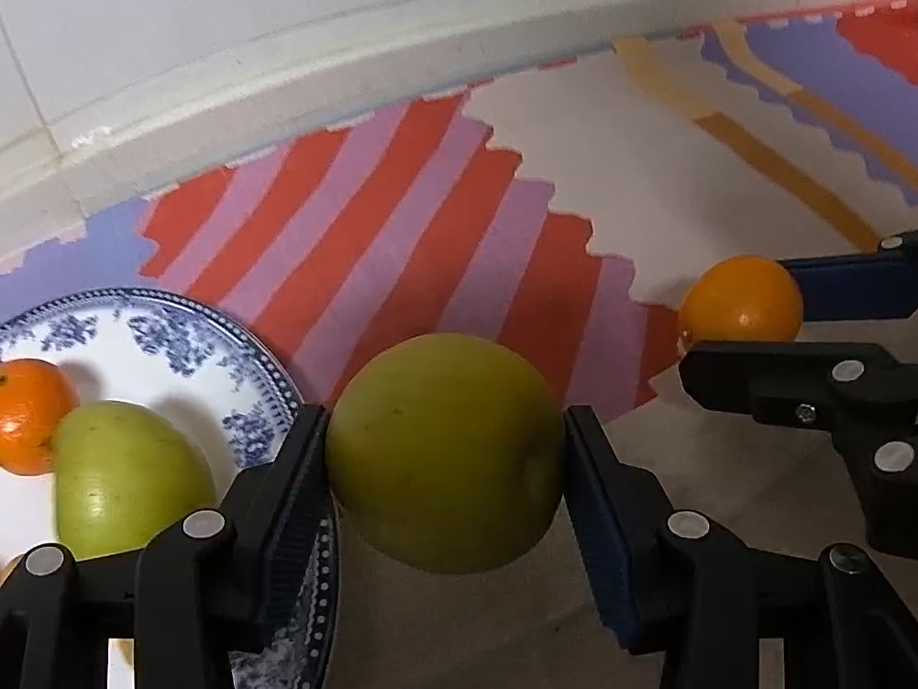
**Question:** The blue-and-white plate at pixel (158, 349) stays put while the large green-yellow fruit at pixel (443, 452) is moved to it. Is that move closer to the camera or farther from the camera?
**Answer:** Farther.

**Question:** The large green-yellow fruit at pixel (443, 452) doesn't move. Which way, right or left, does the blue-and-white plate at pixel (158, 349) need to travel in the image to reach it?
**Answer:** Right.

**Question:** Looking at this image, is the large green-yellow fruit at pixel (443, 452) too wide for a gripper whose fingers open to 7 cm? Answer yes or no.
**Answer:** No.

